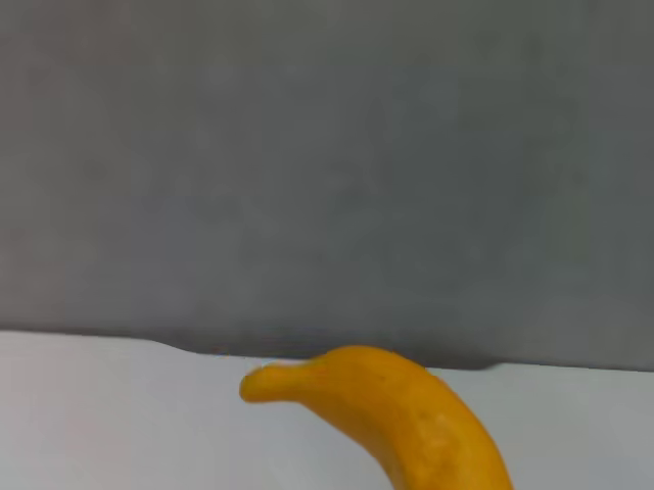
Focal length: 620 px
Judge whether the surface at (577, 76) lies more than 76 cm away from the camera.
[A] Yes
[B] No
[B]

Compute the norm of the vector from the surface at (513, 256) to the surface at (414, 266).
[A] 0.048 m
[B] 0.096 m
[B]

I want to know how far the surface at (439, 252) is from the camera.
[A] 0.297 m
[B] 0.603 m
[B]

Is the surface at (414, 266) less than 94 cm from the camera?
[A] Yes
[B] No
[A]

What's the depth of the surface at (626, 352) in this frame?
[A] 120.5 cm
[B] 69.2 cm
[B]

